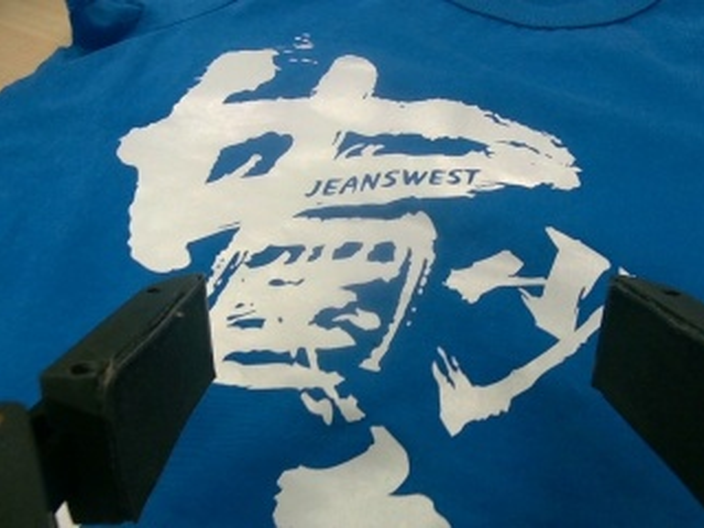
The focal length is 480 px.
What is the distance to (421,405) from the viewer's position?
114mm

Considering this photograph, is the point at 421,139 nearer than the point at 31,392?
No

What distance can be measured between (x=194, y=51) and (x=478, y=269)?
0.159m

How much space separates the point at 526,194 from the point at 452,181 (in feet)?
0.078

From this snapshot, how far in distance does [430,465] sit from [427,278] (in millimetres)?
50

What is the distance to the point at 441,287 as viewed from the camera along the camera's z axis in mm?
133

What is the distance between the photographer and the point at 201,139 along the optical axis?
0.176m

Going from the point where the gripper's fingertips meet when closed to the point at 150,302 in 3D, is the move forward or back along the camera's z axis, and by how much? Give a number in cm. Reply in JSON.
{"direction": "back", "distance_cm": 3.6}

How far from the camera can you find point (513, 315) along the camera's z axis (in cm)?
12.6

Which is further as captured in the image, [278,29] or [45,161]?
[278,29]

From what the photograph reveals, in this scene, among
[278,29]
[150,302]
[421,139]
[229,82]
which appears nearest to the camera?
[150,302]

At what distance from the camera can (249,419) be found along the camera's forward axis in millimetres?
116

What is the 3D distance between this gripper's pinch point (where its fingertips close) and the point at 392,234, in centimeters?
3.6

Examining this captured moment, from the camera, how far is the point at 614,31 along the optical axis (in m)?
0.199

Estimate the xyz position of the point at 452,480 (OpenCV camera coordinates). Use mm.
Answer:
(22, 48, 105)

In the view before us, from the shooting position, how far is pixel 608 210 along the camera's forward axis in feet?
0.474

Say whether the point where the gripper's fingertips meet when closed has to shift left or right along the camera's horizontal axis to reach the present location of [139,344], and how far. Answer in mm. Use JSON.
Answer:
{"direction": "left", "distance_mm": 39}

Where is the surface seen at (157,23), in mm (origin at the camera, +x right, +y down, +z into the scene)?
(-91, -113, 224)

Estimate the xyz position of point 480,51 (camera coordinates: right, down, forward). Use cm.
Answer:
(5.4, -8.8, 19.7)

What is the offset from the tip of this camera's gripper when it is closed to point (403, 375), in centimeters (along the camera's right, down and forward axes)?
(0.3, 2.1, 0.7)

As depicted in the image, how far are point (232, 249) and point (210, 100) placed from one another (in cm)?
7.7

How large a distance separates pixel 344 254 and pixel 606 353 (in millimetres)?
77

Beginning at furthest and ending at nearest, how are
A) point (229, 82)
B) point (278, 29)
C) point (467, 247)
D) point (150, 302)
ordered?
1. point (278, 29)
2. point (229, 82)
3. point (467, 247)
4. point (150, 302)

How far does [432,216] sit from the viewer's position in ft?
0.484

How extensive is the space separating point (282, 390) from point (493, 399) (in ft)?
0.169

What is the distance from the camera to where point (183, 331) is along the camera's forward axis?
0.252 ft
